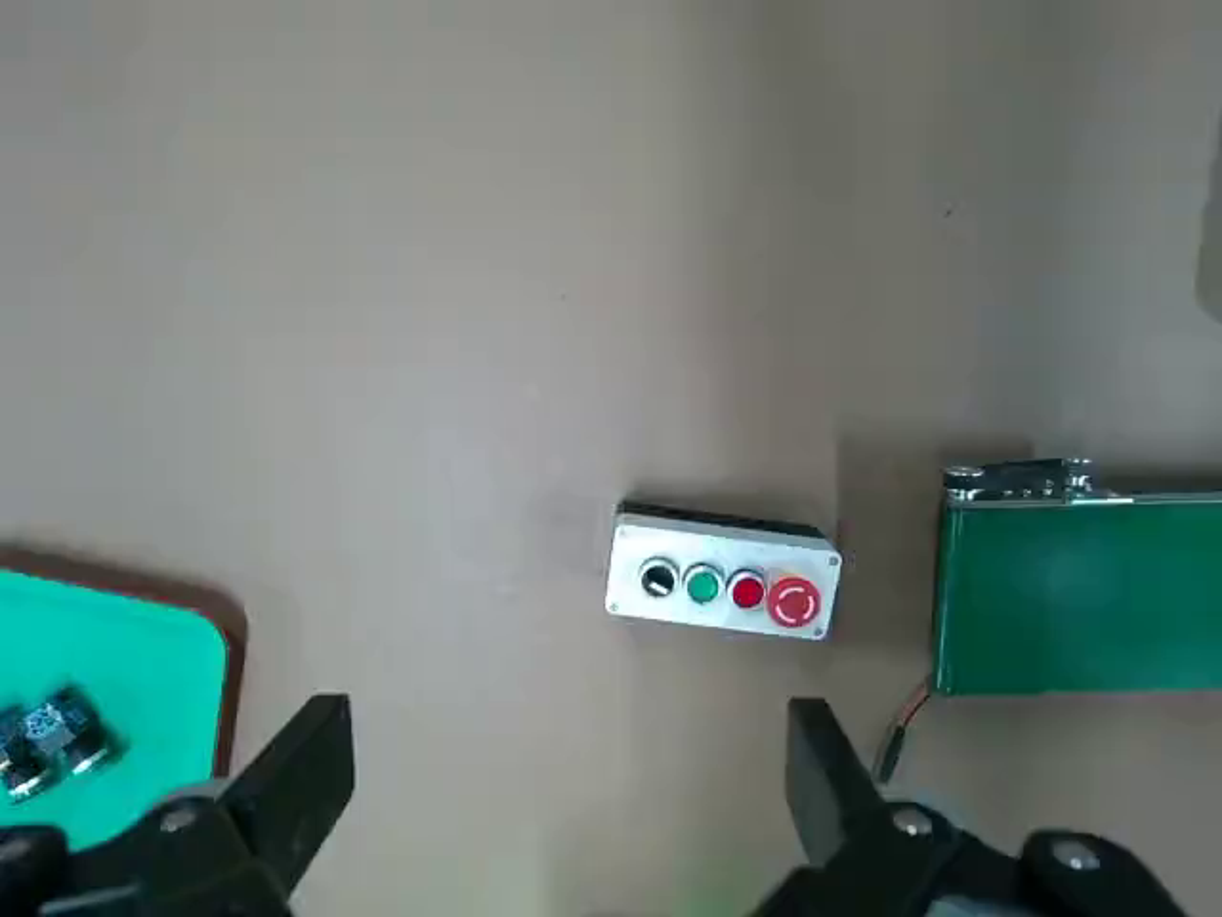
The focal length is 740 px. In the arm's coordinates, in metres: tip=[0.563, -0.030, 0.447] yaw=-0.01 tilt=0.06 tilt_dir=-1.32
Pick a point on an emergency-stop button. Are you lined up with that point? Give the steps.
Emergency-stop button: at (791, 597)
Going straight down, the gripper lands at: (604, 429)
Offset right in the picture: about 0.135 m
Offset up in the picture: about -0.114 m
Picture right, in the arm's axes = (cos(yaw), sin(yaw)) = (cos(-0.01), sin(-0.01)) = (1.000, -0.010)
Picture up, in the arm's axes = (-sin(yaw), cos(yaw)) = (0.010, 1.000)
Move = offset right * picture right + offset up * picture up = 0.135 * (1.000, -0.010) + (-0.114) * (0.010, 1.000) = (0.134, -0.115) m
New position = tip + move = (0.563, -0.030) + (0.134, -0.115) = (0.697, -0.145) m
Length of the move = sqrt(0.134^2 + (-0.115)^2) = 0.177 m
Lined up (within 0.02 m)? 0.177 >= 0.02, so no
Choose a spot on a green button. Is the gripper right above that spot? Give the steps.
Green button: at (701, 583)
Going straight down, the gripper lands at: (604, 429)
Offset right in the picture: about 0.071 m
Offset up in the picture: about -0.106 m
Picture right, in the arm's axes = (cos(yaw), sin(yaw)) = (cos(-0.01), sin(-0.01)) = (1.000, -0.010)
Picture up, in the arm's axes = (-sin(yaw), cos(yaw)) = (0.010, 1.000)
Move = offset right * picture right + offset up * picture up = 0.071 * (1.000, -0.010) + (-0.106) * (0.010, 1.000) = (0.070, -0.107) m
New position = tip + move = (0.563, -0.030) + (0.070, -0.107) = (0.633, -0.137) m
Length of the move = sqrt(0.070^2 + (-0.107)^2) = 0.128 m
Lined up (within 0.02 m)? 0.128 >= 0.02, so no
